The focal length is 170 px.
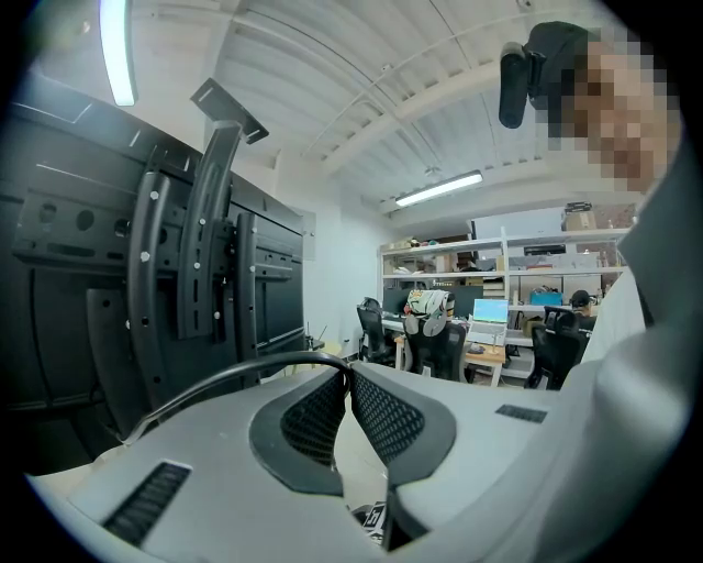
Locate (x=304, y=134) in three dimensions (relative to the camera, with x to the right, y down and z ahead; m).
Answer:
(-0.500, -1.652, 1.519)

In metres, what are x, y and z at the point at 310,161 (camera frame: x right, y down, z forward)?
(-0.522, -1.612, 1.972)

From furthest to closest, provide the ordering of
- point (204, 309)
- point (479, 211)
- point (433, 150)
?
point (479, 211) > point (433, 150) > point (204, 309)

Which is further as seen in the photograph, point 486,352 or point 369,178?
point 369,178

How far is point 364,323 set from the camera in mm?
2216

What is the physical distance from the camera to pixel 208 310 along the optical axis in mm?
281

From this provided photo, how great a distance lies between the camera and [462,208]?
8.559 ft

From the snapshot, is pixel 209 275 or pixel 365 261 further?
pixel 365 261

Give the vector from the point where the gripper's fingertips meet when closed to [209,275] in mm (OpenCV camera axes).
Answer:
(-299, -59, 178)

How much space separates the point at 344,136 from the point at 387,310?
2688mm

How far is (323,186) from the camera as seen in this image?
2.14m

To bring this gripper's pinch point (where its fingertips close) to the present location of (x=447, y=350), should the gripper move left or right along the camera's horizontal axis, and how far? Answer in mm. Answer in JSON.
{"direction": "right", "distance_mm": 729}

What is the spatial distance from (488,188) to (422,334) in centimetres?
302.1

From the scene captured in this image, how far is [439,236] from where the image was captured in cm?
400.5

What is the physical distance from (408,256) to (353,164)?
2.12 meters

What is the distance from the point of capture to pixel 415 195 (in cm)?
208.9

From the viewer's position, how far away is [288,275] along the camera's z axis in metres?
0.57

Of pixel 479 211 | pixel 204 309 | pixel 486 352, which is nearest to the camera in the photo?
pixel 204 309

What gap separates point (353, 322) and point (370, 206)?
7.334ft

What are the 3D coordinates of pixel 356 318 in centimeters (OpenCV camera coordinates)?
(13.3, 66.3, 268.6)

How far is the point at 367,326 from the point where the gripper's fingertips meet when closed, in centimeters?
215.0

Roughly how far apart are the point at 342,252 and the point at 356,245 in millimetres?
377

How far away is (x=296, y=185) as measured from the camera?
1.83 metres

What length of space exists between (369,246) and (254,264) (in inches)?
109.14

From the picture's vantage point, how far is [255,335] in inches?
13.91

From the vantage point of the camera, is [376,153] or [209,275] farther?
[376,153]

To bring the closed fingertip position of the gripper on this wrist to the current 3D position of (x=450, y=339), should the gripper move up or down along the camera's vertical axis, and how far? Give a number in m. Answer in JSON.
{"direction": "down", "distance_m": 0.386}
